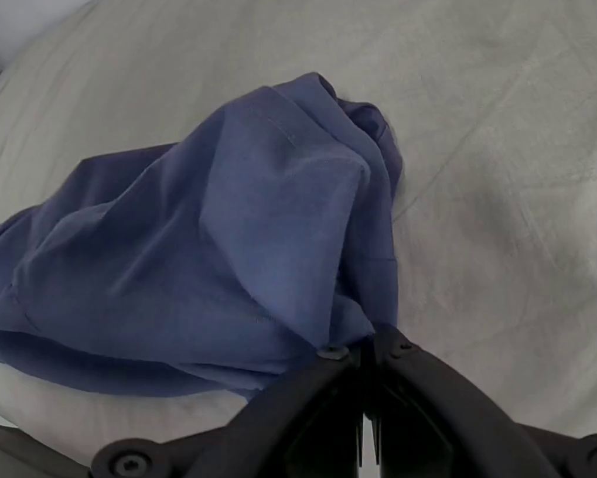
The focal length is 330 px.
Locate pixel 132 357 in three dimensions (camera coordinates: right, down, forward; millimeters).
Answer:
(-103, 73, 184)

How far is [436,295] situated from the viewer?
0.454 feet

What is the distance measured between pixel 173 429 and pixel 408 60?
277 millimetres

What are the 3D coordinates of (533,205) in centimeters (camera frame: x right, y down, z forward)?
(11.1, -1.3, 13.0)

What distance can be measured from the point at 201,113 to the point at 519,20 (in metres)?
0.26

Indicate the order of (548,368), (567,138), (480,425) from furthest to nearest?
1. (567,138)
2. (548,368)
3. (480,425)

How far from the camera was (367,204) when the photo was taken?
142 millimetres

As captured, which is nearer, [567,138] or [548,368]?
[548,368]

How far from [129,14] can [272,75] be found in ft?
1.45

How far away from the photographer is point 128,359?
18.7 centimetres

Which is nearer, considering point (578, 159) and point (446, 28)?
point (578, 159)

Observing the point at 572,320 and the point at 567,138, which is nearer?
the point at 572,320

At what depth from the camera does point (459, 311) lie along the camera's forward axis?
13.2 cm

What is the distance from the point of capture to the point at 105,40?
16.91 inches

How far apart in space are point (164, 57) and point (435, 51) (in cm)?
28.1

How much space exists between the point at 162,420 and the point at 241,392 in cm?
6.5

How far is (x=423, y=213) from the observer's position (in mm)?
153

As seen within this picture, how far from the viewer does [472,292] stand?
0.13 m

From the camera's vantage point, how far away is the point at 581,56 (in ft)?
0.46

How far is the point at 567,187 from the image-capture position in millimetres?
125

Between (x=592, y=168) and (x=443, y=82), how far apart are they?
104 millimetres

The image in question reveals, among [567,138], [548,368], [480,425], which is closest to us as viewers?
[480,425]

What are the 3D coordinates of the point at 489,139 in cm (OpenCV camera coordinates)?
(10.1, -5.1, 15.0)
